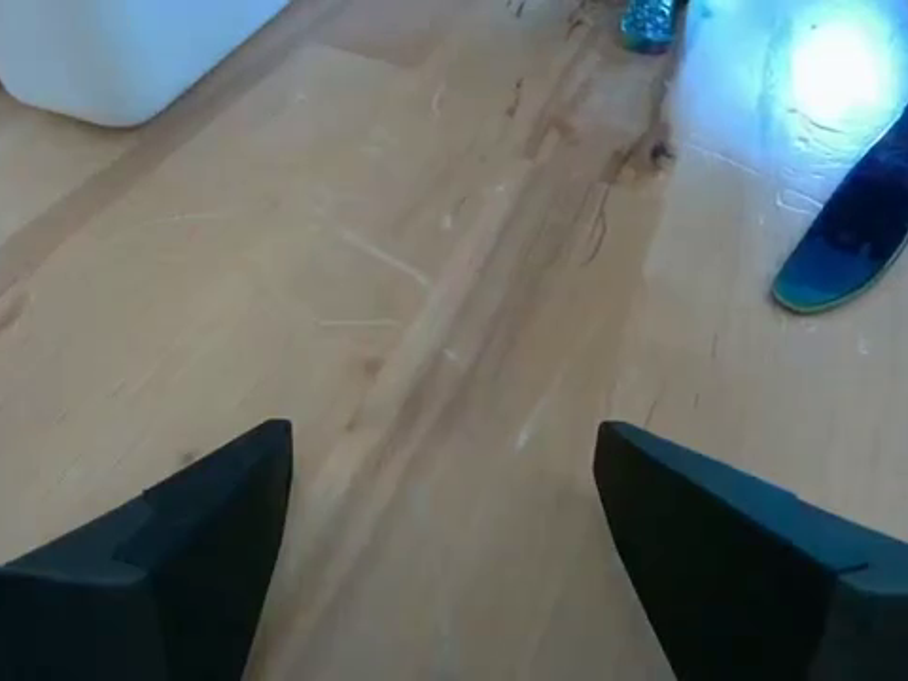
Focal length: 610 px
Is the iridescent utensil handle at pixel (647, 40) beyond where the jaws end up after a 0.3 m advance along their pointing direction?
No.
I'm aiming for the iridescent utensil handle at pixel (647, 40): left or right from here? Answer in a sentence.
The side of the gripper that the iridescent utensil handle at pixel (647, 40) is on is the right.
As seen by the hand camera, should the hand move up or down to line up on the iridescent utensil handle at pixel (647, 40)? Answer in a sentence.
In image space, the end effector points at the iridescent utensil handle at pixel (647, 40) after moving up.
